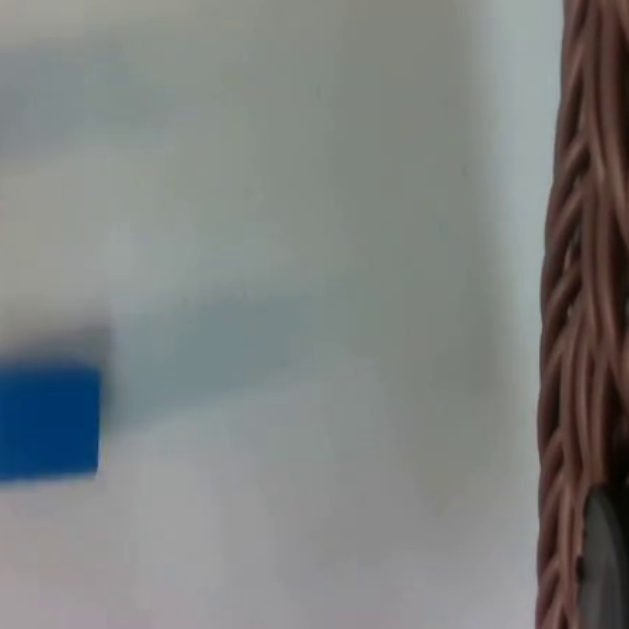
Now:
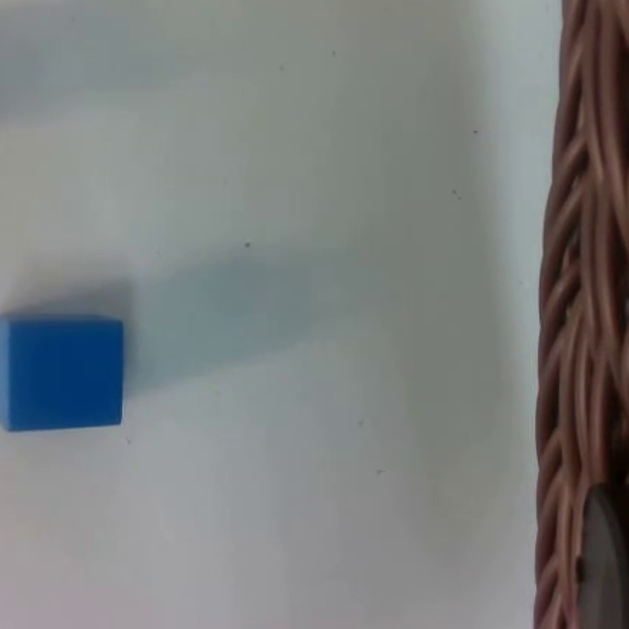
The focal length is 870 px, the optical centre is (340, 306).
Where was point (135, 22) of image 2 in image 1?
[108, 64]
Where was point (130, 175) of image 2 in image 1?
[105, 218]
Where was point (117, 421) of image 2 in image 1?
[94, 468]
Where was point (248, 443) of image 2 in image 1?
[229, 481]
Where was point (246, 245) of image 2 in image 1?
[224, 283]
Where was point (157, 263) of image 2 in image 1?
[134, 305]
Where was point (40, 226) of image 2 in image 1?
[15, 273]
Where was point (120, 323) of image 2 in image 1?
[97, 373]
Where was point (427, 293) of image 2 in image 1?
[408, 325]
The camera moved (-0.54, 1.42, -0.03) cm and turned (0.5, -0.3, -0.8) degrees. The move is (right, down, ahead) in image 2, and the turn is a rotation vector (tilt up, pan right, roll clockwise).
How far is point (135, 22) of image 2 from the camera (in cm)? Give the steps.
Match in image 1: (108, 64)
Lens distortion: small
Without the rotation = (108, 64) rotated by (-0.5, 0.3, 0.8) degrees = (117, 69)
Disparity in y = 69 - 22 = 47 px
Pixels from centre = 69 - 306 = -237 px
Depth = (focal length · move down - pixels from centre · move ahead) / disparity = (870 · 1.42 - (-237) · (-0.03)) / 47 = (1235.4 - 7.11) / 47 = 1228.29 / 47 = 26.1 cm
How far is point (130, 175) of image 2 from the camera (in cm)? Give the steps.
Match in image 1: (105, 218)
Lens distortion: small
Without the rotation = (105, 218) rotated by (-0.5, 0.3, 0.8) degrees = (111, 223)
Disparity in y = 223 - 175 = 48 px
Pixels from centre = 223 - 306 = -83 px
Depth = (focal length · move down - pixels from centre · move ahead) / disparity = (870 · 1.42 - (-83) · (-0.03)) / 48 = (1235.4 - 2.49) / 48 = 1232.91 / 48 = 25.7 cm
